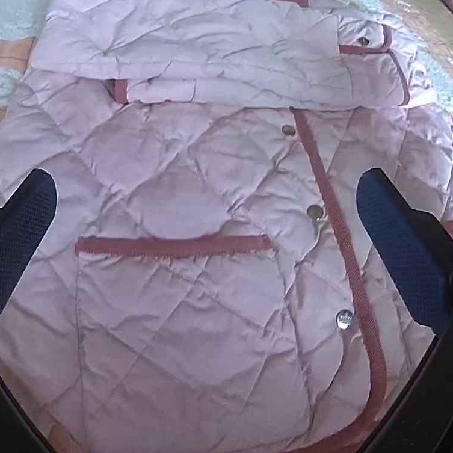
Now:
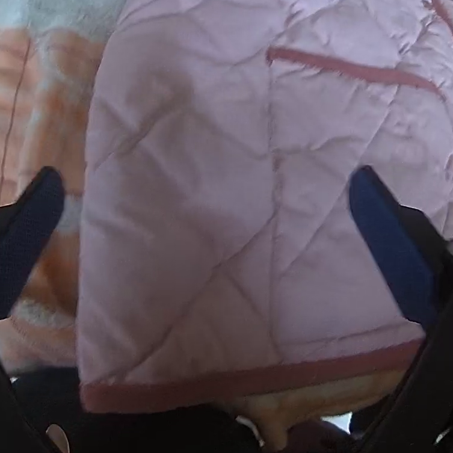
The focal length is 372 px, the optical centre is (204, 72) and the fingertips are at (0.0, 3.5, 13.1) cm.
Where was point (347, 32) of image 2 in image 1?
[161, 208]
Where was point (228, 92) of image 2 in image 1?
[40, 285]
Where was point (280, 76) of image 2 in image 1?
[85, 266]
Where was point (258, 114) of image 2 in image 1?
[66, 299]
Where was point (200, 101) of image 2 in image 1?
[18, 293]
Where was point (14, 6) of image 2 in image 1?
out of view
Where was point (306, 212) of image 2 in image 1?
[104, 376]
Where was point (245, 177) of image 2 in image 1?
[53, 352]
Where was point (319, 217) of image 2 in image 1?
[115, 380]
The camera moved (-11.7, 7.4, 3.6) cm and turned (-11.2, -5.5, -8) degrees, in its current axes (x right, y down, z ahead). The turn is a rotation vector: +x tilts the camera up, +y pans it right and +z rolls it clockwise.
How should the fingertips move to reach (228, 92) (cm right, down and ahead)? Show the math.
Match in image 1: (40, 285)
Lens distortion: too large to triangulate
Depth ≈ 19.6 cm
Right of the camera = (x - centre x) * depth / focal length = (228 - 204) * 19.6 / 372 = 1.3 cm
Down from the camera = (y - centre y) * depth / focal length = (92 - 72) * 19.6 / 372 = 1.1 cm
Offset = (right, down, depth) - fingertips = (1.3, 1.1, 19.6) - (0.0, 3.5, 13.1) = (1.3, -2.4, 6.5) cm
Between the fingers? no
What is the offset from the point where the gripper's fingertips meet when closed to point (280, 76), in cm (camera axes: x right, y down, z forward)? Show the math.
Match in image 1: (85, 266)
Lens distortion: too large to triangulate
Depth ≈ 21.1 cm
Right of the camera = (x - centre x) * depth / focal length = (280 - 204) * 21.1 / 372 = 4.3 cm
Down from the camera = (y - centre y) * depth / focal length = (76 - 72) * 21.1 / 372 = 0.2 cm
Offset = (right, down, depth) - fingertips = (4.3, 0.2, 21.1) - (0.0, 3.5, 13.1) = (4.3, -3.3, 8.0) cm
Between the fingers? no
